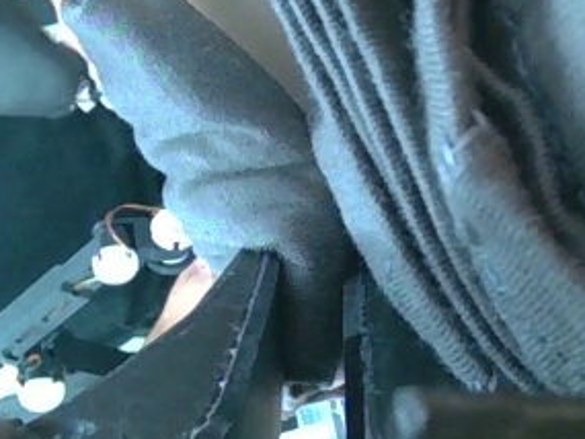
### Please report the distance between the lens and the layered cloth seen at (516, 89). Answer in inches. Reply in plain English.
I'd say 3.6in.

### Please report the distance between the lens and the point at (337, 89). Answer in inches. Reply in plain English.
I'd say 4.4in.

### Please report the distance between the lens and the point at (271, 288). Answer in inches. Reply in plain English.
I'd say 5.2in.

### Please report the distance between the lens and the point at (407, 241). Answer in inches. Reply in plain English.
I'd say 4.2in.

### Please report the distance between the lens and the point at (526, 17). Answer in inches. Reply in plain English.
I'd say 3.5in.

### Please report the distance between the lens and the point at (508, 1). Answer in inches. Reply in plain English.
I'd say 3.6in.

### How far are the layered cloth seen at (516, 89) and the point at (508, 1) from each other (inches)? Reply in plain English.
About 0.4in.

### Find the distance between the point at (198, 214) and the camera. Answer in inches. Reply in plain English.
Somewhere near 5.6in.

